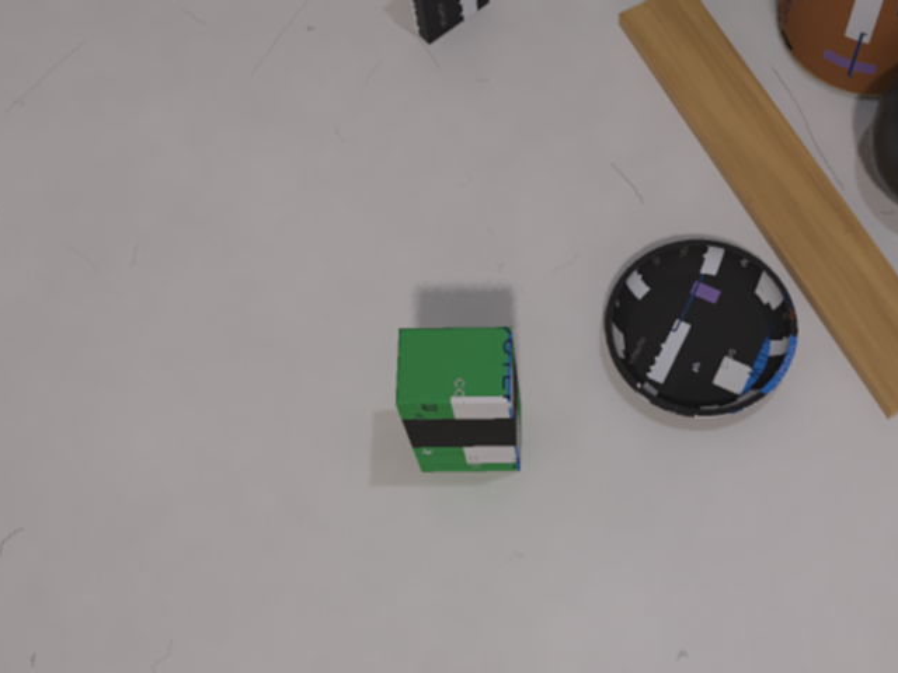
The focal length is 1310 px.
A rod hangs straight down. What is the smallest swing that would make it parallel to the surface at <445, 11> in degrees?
0

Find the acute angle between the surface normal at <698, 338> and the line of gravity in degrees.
0

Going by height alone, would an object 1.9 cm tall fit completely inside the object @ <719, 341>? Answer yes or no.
No

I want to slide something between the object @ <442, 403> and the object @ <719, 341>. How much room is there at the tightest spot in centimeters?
3.1

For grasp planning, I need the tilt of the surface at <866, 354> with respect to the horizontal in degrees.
0

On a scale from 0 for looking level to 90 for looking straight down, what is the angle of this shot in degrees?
66

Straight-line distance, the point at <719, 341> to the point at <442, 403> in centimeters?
11.2

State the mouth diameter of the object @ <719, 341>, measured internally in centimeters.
5.7

